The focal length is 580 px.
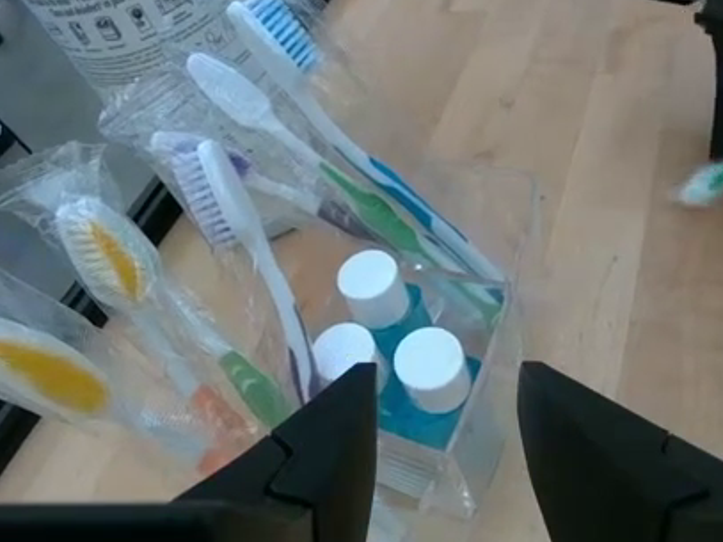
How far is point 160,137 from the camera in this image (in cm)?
17.0

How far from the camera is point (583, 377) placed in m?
0.258

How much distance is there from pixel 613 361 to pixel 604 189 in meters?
0.108

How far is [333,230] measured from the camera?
22.9cm

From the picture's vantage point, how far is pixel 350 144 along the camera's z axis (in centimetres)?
20.4

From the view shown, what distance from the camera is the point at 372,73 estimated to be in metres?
0.447

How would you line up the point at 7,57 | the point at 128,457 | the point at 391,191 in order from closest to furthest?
the point at 391,191 < the point at 128,457 < the point at 7,57

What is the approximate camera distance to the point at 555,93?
14.79 inches

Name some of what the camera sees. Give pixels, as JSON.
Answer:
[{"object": "clear plastic cup", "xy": [480, 331]}]

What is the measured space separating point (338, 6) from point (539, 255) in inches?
13.28

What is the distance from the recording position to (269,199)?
21.0 cm

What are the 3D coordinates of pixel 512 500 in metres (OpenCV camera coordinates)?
(0.063, 0.096, 0.236)

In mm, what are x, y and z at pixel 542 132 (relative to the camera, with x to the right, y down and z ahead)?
(114, -87, 358)

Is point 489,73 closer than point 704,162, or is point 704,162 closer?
point 704,162

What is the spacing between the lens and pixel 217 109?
186 millimetres

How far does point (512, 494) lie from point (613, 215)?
0.523ft

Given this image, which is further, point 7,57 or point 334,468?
point 7,57
